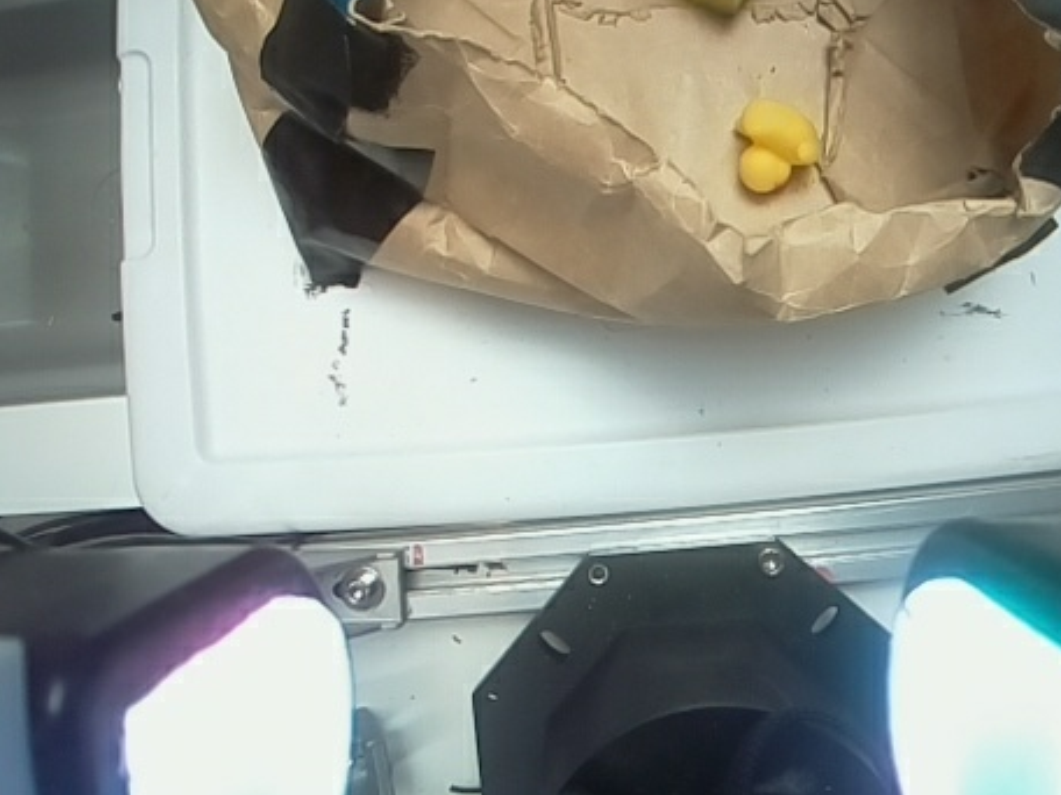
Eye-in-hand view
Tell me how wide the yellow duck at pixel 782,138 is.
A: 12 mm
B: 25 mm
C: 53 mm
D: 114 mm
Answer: B: 25 mm
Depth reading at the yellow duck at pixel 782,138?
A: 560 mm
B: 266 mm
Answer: B: 266 mm
